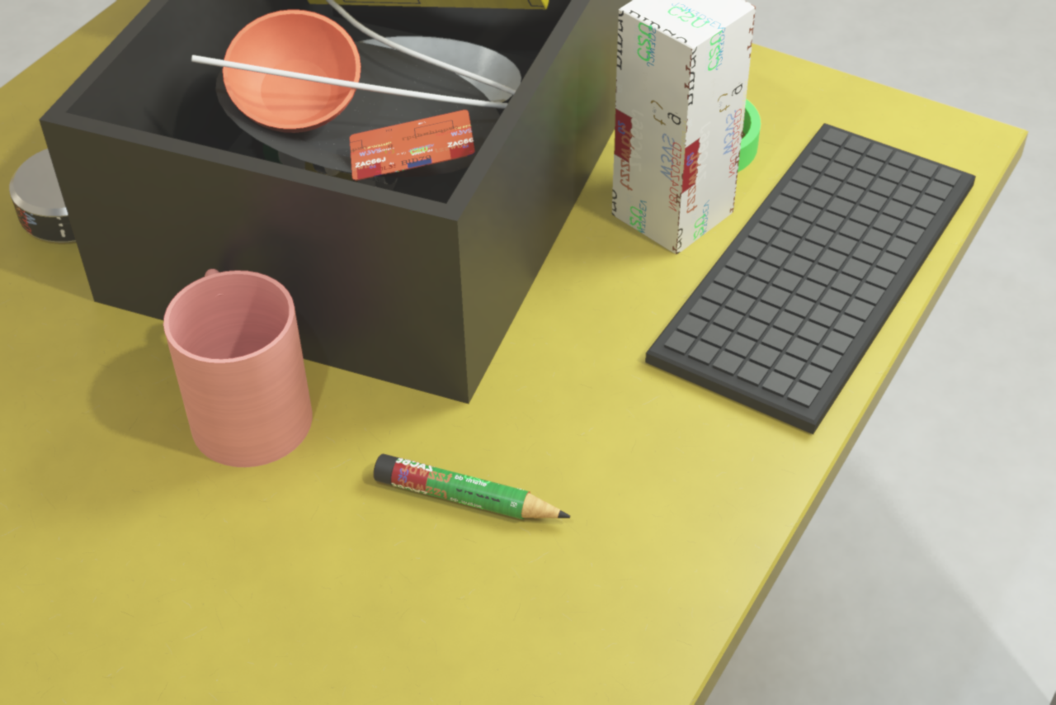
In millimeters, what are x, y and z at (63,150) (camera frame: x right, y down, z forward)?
(-312, -136, 1047)

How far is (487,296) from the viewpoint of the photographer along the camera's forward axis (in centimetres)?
106.0

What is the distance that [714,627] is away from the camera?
95.4cm

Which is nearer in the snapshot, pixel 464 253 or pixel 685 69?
pixel 464 253

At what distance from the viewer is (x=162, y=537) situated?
3.305ft

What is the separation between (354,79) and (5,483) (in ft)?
1.21

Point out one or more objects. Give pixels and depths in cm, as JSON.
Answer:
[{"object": "mug", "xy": [247, 390], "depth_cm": 99.3}, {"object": "bowl", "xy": [294, 54], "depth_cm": 114.9}]

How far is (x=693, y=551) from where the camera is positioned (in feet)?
3.26

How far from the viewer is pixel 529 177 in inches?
42.69

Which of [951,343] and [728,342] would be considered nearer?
[728,342]

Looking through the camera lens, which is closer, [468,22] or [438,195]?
[438,195]

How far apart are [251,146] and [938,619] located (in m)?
1.05

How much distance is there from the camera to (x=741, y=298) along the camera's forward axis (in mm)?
1126

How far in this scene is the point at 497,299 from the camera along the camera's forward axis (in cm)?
108.4

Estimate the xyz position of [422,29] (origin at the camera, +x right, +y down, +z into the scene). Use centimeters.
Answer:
(-9.3, -28.5, 137.3)

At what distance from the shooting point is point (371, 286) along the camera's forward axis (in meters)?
1.03

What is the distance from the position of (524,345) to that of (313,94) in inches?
9.48

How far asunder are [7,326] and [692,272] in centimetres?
50.8
